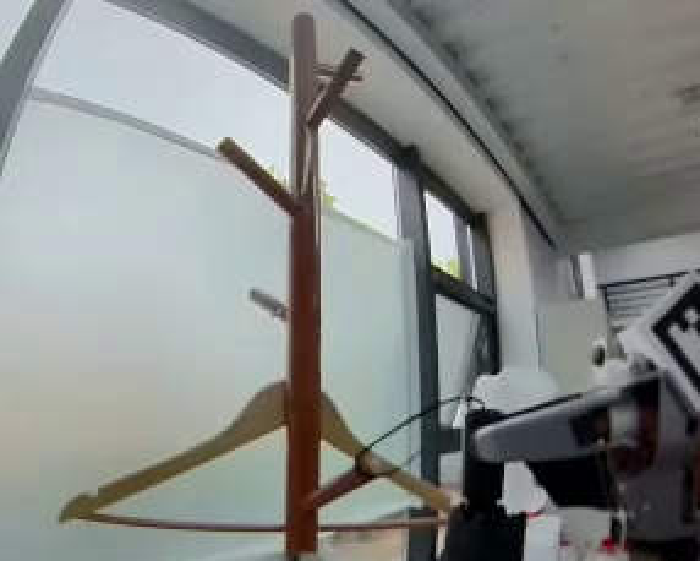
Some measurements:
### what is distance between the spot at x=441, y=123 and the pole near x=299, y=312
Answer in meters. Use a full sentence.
The real-world distance between the spot at x=441, y=123 and the pole near x=299, y=312 is approximately 1.836 meters.

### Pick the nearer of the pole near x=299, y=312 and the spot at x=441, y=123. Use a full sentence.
In the comparison between the pole near x=299, y=312 and the spot at x=441, y=123, the closer to the camera is the pole near x=299, y=312.

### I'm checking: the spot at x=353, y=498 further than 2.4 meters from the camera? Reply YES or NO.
NO

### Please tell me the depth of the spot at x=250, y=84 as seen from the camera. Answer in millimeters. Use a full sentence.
The spot at x=250, y=84 has a depth from the camera of 1394 millimeters.

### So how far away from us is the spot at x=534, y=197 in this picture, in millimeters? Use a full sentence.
The spot at x=534, y=197 has a depth from the camera of 2756 millimeters.

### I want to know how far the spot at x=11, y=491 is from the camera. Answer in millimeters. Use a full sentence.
Along the camera's viewing axis, the spot at x=11, y=491 is 477 millimeters out.

